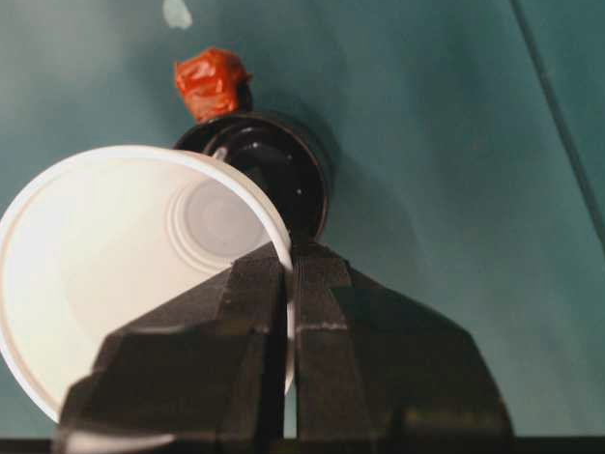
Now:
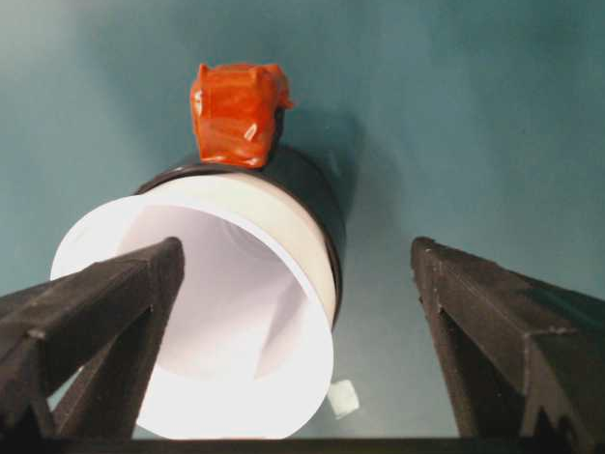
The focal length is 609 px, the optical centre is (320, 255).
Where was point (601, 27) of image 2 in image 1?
[498, 39]
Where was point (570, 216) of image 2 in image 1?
[489, 180]
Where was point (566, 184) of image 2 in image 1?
[484, 155]
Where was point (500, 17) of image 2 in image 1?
[425, 35]
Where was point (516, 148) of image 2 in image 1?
[444, 129]
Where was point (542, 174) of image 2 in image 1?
[465, 148]
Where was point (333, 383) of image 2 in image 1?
hidden
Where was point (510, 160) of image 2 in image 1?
[440, 139]
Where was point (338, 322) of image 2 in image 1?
hidden
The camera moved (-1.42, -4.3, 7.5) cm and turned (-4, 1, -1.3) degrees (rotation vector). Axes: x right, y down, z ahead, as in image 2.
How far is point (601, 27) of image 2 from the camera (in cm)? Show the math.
Same point in image 1: (498, 39)
Lens distortion: small
Without the rotation = (498, 39) rotated by (4, -1, 1.3) degrees = (497, -5)
Parallax in x = 497 − 601 = -104 px
Pixels from centre = 497 − 320 = 177 px
Depth = (focal length × move right − pixels from centre × move ahead) ÷ parallax = (609 × (-1.42) − 177 × 7.5) ÷ (-104) = (-864.78 − 1327.5) ÷ (-104) = -2192.28 ÷ (-104) = 21.1 cm
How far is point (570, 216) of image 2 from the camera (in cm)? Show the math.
Same point in image 1: (489, 180)
Lens distortion: small
Without the rotation = (489, 180) rotated by (4, -1, 1.3) degrees = (482, 141)
Parallax in x = 482 − 570 = -88 px
Pixels from centre = 482 − 320 = 162 px
Depth = (focal length × move right − pixels from centre × move ahead) ÷ parallax = (609 × (-1.42) − 162 × 7.5) ÷ (-88) = (-864.78 − 1215) ÷ (-88) = -2079.78 ÷ (-88) = 23.6 cm
